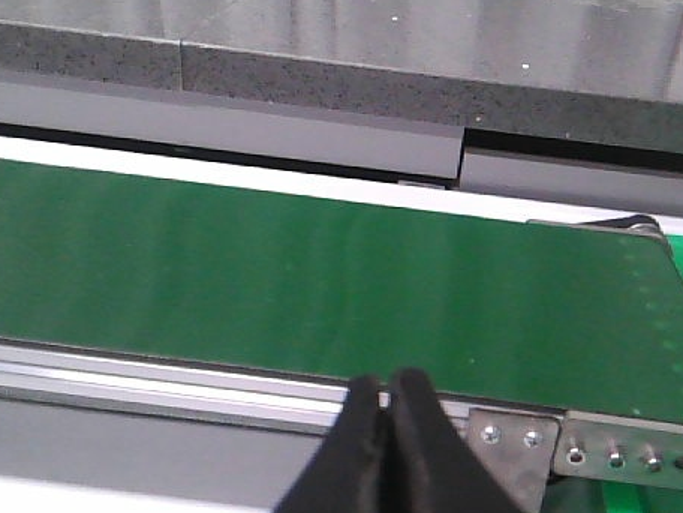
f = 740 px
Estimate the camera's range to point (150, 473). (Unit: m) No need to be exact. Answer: ~0.33 metres
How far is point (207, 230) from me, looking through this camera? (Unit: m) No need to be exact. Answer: ~0.37 metres
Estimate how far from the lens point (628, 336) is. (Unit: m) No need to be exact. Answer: ~0.32 metres
